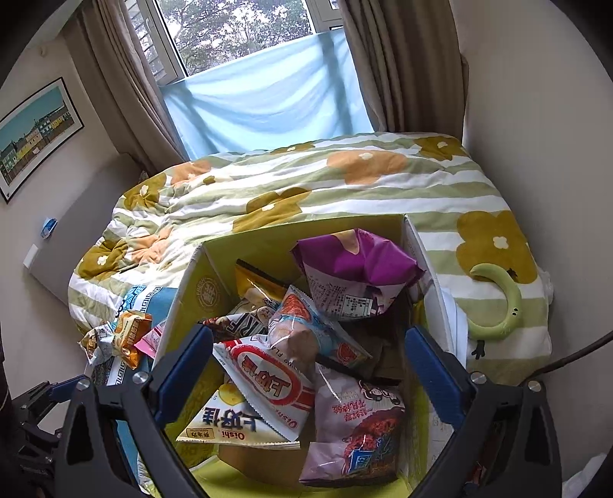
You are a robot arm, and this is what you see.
1. Identify whichever of the point at (x=205, y=320) and the point at (x=282, y=272) lies farther from the camera.
point at (x=282, y=272)
2. What's the camera's distance to the point at (x=218, y=351), in cm? Leave out the unit.
19.6
3. what is distance of the point at (x=250, y=215) to the camera
Report lengths in cm. Leave out the unit.
78.2
